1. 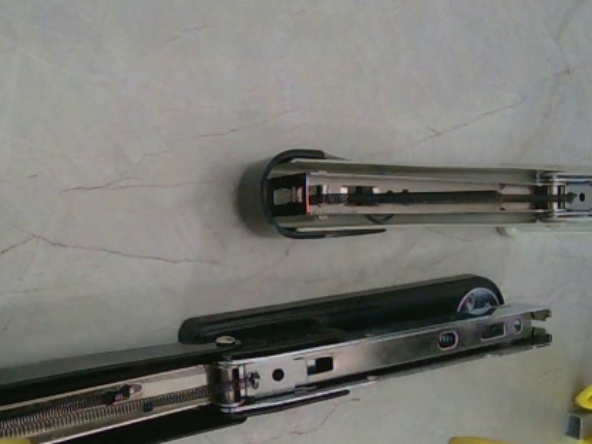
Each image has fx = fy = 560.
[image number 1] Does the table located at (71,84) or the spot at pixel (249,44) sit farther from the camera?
The spot at pixel (249,44).
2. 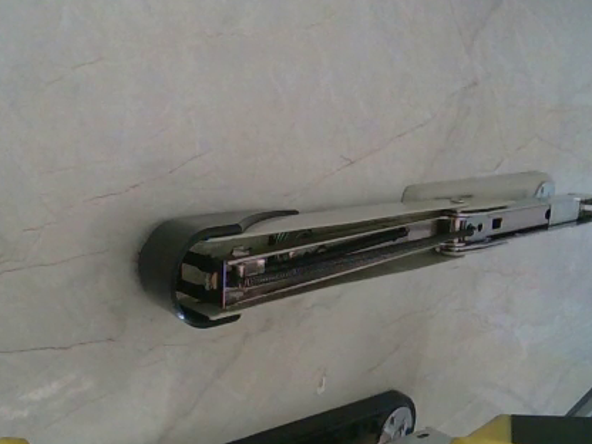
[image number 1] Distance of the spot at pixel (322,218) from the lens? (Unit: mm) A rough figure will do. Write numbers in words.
One hundred seventy-seven millimetres.
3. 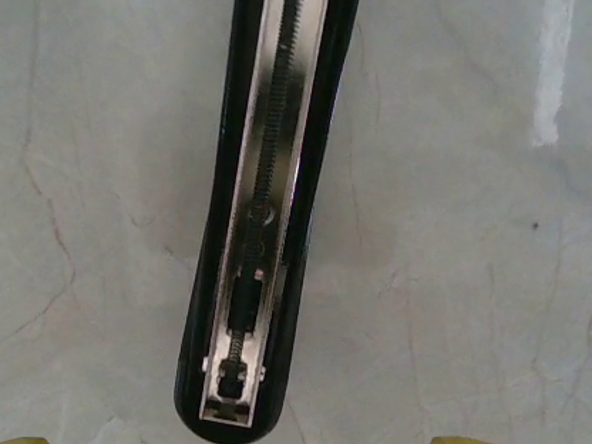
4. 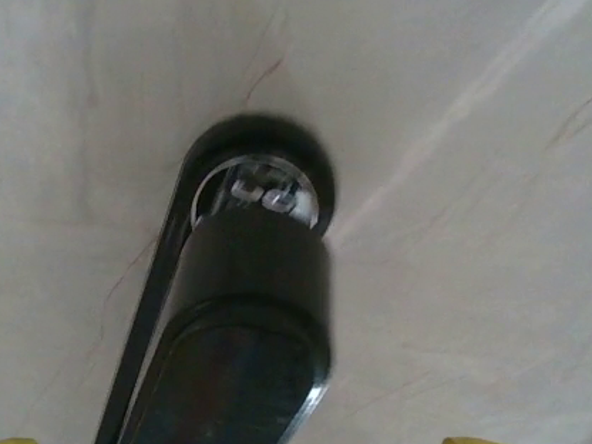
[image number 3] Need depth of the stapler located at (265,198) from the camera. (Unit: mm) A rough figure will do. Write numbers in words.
One hundred twenty-one millimetres.
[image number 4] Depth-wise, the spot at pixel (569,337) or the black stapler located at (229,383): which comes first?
The black stapler located at (229,383).
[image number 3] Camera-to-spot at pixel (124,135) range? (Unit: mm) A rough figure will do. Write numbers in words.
One hundred forty-two millimetres.
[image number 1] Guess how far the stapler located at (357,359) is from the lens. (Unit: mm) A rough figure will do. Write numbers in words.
One hundred eighty-five millimetres.
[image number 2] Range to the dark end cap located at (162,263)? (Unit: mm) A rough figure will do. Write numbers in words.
One hundred forty-seven millimetres.
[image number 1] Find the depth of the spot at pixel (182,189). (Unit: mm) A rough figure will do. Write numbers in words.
One hundred eighty millimetres.
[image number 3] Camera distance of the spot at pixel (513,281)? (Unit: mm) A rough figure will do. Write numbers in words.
One hundred fifty-seven millimetres.
